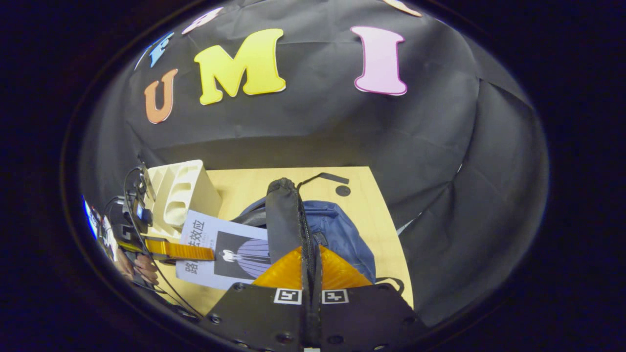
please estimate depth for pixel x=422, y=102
0.371 metres
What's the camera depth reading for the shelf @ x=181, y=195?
0.386 metres
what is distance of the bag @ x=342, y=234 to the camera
0.405 metres
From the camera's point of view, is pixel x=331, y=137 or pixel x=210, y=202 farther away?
pixel x=331, y=137
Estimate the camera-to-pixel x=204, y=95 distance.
0.419 metres
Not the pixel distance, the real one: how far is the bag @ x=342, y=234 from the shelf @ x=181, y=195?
0.504 metres
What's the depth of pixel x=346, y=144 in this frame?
0.575 metres
